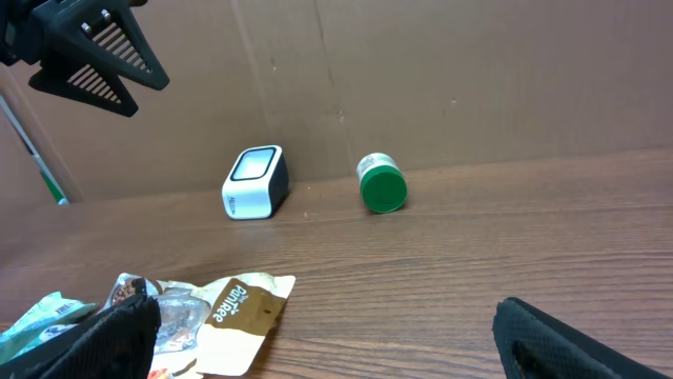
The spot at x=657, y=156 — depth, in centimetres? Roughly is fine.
49 cm
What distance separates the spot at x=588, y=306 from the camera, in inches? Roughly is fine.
11 in
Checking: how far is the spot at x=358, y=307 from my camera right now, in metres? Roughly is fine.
0.35 m
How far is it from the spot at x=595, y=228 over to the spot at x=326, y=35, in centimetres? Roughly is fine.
46 cm
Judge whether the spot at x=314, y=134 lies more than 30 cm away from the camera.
yes
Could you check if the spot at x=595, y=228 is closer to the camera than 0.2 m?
no
